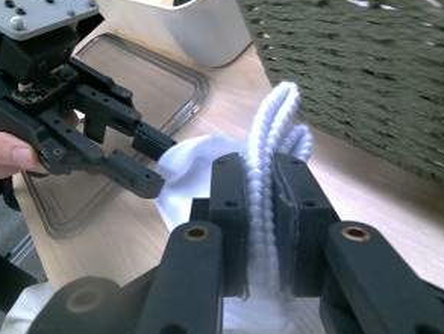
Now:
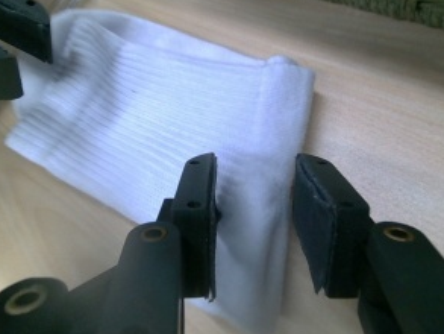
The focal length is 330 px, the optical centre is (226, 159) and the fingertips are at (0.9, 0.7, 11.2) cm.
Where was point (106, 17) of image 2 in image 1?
[214, 140]
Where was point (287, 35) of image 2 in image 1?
[341, 173]
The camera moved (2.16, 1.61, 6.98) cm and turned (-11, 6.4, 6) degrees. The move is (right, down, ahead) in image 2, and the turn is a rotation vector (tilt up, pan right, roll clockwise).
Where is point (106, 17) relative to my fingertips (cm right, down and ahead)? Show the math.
In image 1: (214, 140)
Lens distortion: small
Corrected for the turn = (214, 140) rotated by (11, -6.4, -6) degrees = (170, 78)
Parallax in x = 170 - 106 = 64 px
Pixels from centre = 170 - 226 = -56 px
Depth = (focal length * move right - pixels from centre * move ahead) / parallax = (330 * 2.16 - (-56) * 6.98) / 64 = (712.8 - (-390.88)) / 64 = 1103.68 / 64 = 17.2 cm
Right of the camera = (x - centre x) * depth / focal length = (106 - 226) * 17.2 / 330 = -6.3 cm
Down from the camera = (y - centre y) * depth / focal length = (17 - 159) * 17.2 / 330 = -7.4 cm
From the fingertips = (right, down, depth) - fingertips = (-6.3, -7.4, 17.2) - (0.9, 0.7, 11.2) = (-7.2, -8.1, 6.0) cm
Between the fingers? no
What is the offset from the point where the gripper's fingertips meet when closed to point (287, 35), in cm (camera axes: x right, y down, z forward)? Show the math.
In image 1: (341, 173)
Lens distortion: small
Corrected for the turn = (341, 173) rotated by (11, -6.4, -6) degrees = (300, 100)
Parallax in y = 100 - 35 = 65 px
Pixels from centre = 100 - 159 = -59 px
Depth = (focal length * move down - pixels from centre * move ahead) / parallax = (330 * 1.61 - (-59) * 6.98) / 65 = (531.3 - (-411.82)) / 65 = 943.12 / 65 = 14.5 cm
Right of the camera = (x - centre x) * depth / focal length = (287 - 226) * 14.5 / 330 = 2.7 cm
Down from the camera = (y - centre y) * depth / focal length = (35 - 159) * 14.5 / 330 = -5.4 cm
From the fingertips = (right, down, depth) - fingertips = (2.7, -5.4, 14.5) - (0.9, 0.7, 11.2) = (1.8, -6.1, 3.3) cm
Between the fingers? no
